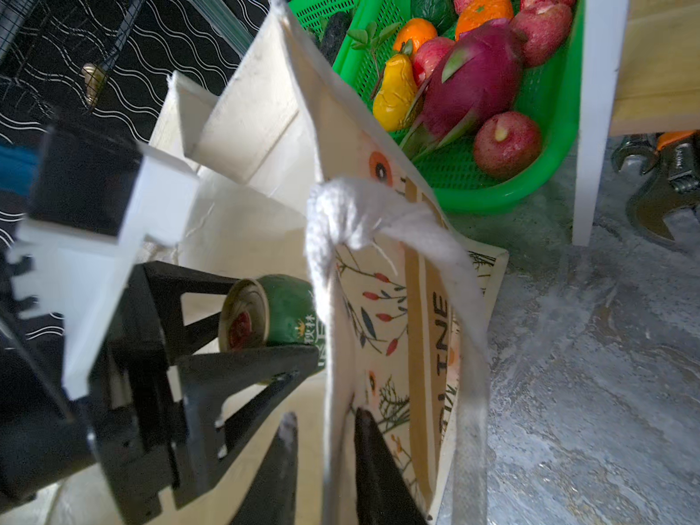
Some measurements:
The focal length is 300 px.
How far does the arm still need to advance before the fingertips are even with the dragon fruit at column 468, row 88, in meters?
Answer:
0.278
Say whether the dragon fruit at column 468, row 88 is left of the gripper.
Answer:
no
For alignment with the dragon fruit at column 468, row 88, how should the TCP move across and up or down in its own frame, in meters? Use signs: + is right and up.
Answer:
0.148, 0.096
